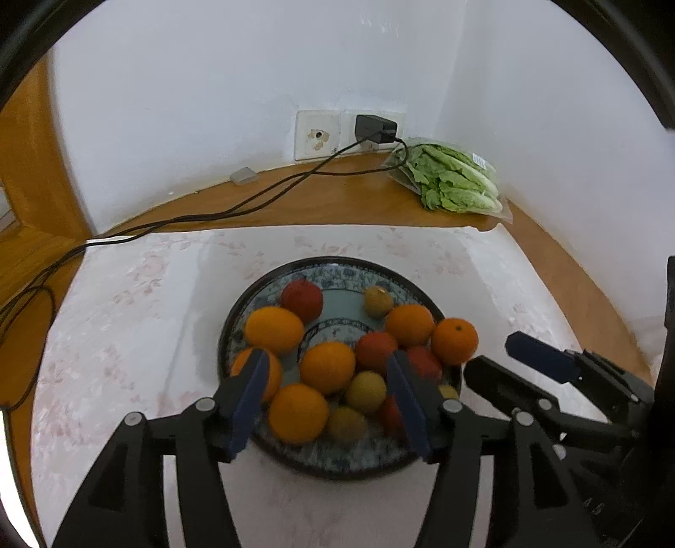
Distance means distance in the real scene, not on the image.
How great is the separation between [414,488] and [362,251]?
22.5 cm

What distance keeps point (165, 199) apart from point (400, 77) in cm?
47.8

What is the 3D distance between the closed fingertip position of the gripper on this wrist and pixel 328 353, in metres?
0.022

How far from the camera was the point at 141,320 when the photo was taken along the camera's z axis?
0.589ft

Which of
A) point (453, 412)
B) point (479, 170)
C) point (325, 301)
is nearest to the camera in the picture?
point (453, 412)

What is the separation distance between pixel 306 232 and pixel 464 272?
184mm

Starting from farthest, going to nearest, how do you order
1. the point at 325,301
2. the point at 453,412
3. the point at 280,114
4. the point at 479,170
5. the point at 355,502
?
the point at 479,170, the point at 280,114, the point at 325,301, the point at 355,502, the point at 453,412

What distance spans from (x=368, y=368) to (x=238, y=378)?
0.303ft

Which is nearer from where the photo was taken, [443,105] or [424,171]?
[424,171]

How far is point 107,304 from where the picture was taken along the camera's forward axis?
181mm

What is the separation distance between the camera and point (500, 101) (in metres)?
0.363

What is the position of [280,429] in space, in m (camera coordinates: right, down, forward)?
(-0.025, 0.076, 0.122)

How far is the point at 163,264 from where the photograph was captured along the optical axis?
22.3cm

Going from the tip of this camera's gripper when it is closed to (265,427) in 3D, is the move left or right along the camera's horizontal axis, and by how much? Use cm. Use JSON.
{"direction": "left", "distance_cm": 3.6}

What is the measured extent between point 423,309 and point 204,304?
0.174 meters

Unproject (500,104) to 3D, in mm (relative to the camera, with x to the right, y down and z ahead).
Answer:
(390, -414, 368)

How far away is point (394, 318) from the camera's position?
7.00 inches

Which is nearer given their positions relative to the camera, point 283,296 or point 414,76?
point 283,296

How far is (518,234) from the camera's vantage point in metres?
0.369

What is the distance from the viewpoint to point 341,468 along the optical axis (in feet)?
0.406

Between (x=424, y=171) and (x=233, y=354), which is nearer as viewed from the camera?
(x=233, y=354)

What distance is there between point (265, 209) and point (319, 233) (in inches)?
3.12

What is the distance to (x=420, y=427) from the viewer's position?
2.79 inches

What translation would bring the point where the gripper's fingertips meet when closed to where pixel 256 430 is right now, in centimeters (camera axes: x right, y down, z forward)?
(-4.1, 4.8, 0.0)

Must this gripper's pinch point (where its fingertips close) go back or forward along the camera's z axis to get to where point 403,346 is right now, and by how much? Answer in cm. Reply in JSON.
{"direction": "forward", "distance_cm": 4.1}

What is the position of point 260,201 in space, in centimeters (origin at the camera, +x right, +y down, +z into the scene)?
(-8.4, -11.0, 30.9)

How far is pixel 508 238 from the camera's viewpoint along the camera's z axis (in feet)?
1.046
